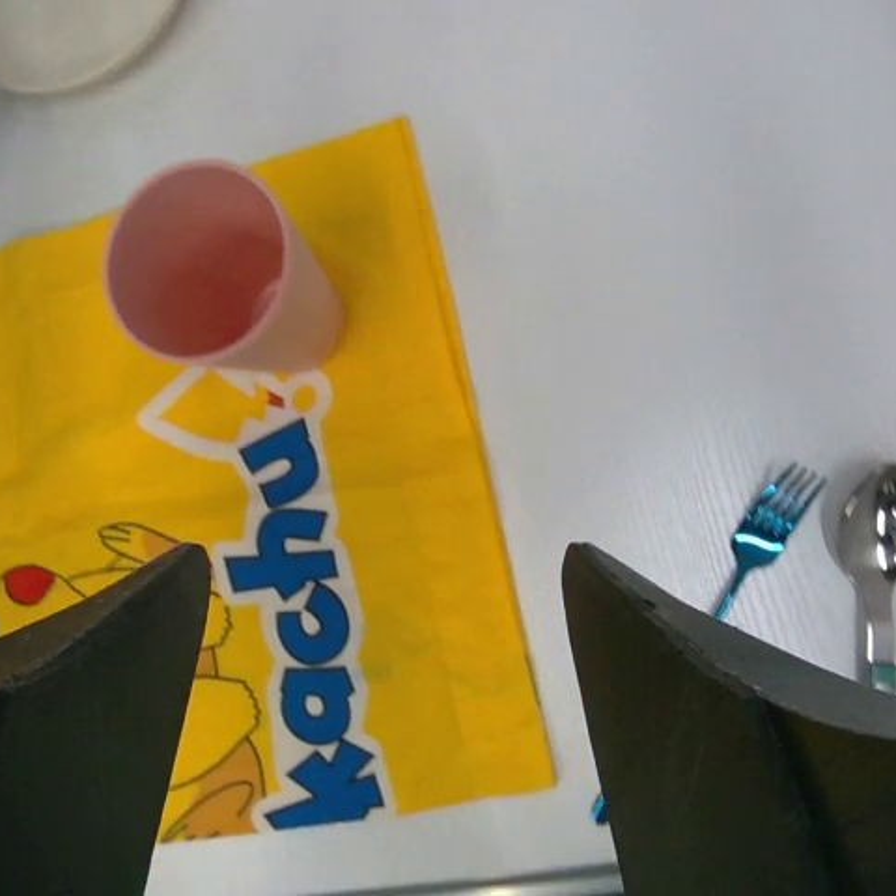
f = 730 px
What direction, left or right, puts the gripper in line with the pink cup? Answer in a sentence.
With respect to the fingers, the pink cup is located on the left.
Looking at the image, how far left or right of the fingertips is the yellow cloth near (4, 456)? Answer in a sentence.
I need to move sideways to line up with the yellow cloth, and the move is 25.1 cm left.
For the next grasp on the shiny spoon, shift left or shift right? Answer in a sentence.
To line up with the shiny spoon, the gripper must shift right.
What's the distance to the yellow cloth from the camera position? Answer in a sentence.
The distance between the lens and the yellow cloth is 46.8 cm.
Advance the TCP 31 cm along its approach direction: would it remain short of the pink cup? (Y/N)
N
